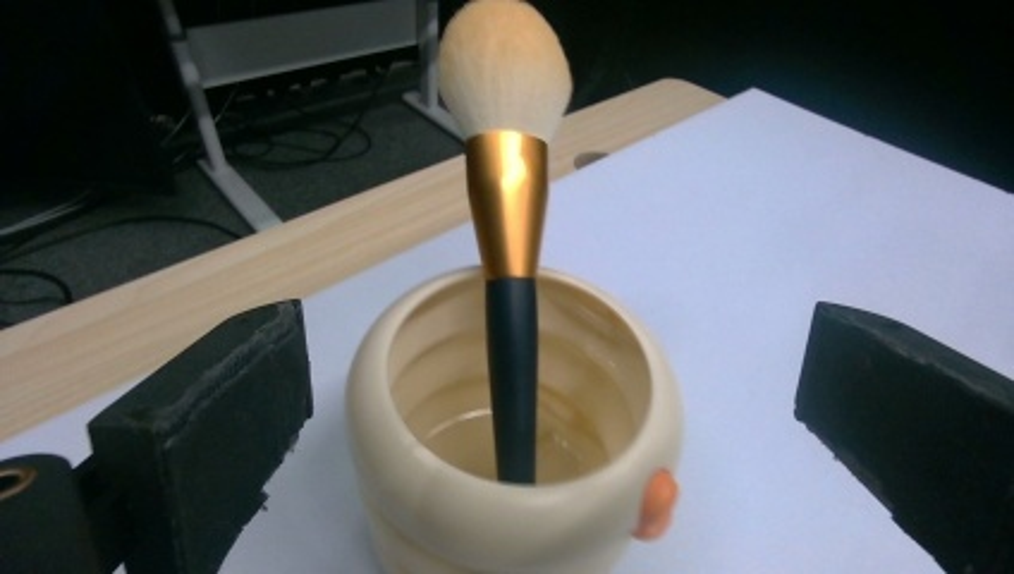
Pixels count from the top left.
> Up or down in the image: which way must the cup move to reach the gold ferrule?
Up.
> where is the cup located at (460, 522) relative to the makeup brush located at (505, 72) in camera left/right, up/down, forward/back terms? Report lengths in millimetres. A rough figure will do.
11 mm left; 129 mm down; 41 mm back.
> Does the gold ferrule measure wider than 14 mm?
Yes.
